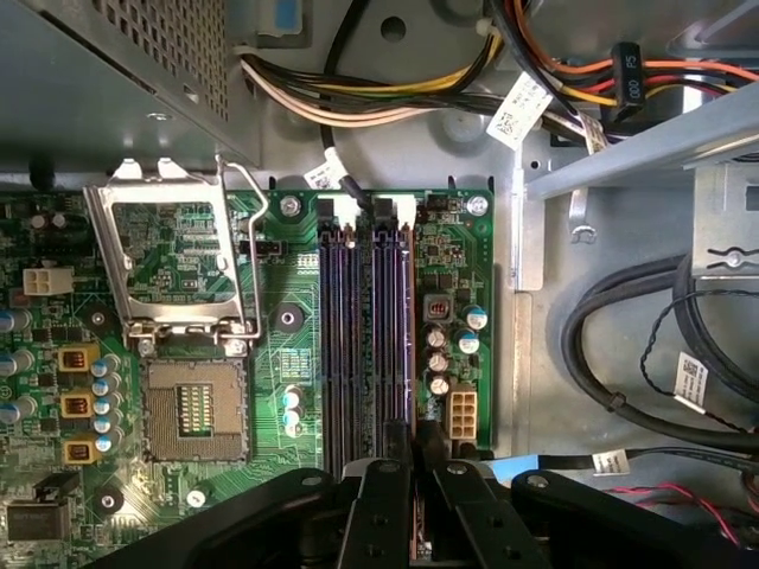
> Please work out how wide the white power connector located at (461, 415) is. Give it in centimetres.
1.2 centimetres
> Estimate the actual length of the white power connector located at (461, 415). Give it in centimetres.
2.0 centimetres
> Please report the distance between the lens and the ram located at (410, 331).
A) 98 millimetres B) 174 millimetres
B
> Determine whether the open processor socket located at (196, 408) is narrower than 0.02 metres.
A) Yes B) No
B
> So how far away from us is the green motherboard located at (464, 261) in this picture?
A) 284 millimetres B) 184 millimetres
B
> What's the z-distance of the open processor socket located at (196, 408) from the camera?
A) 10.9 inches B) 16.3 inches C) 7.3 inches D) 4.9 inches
C
